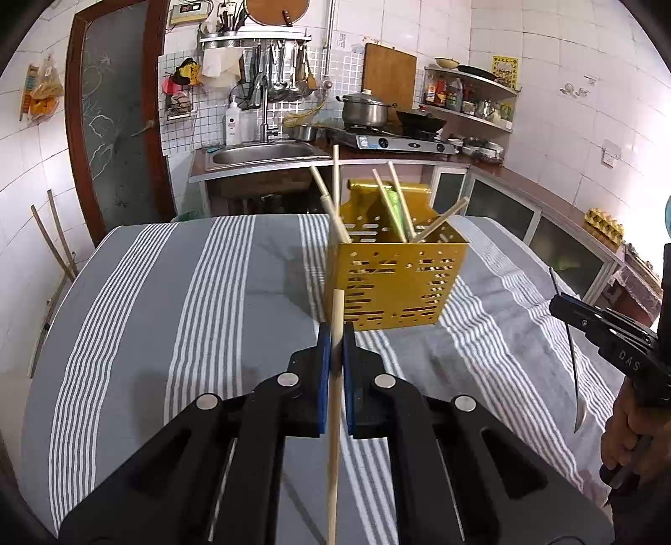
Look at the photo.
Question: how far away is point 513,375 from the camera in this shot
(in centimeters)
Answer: 26.1 cm

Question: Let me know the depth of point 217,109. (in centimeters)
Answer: 110.3 cm

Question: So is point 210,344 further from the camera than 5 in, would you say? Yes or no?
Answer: yes

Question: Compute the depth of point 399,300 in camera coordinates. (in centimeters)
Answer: 29.7 cm

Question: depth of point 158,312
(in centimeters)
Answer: 29.5 cm

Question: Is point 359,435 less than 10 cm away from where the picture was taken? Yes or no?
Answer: yes

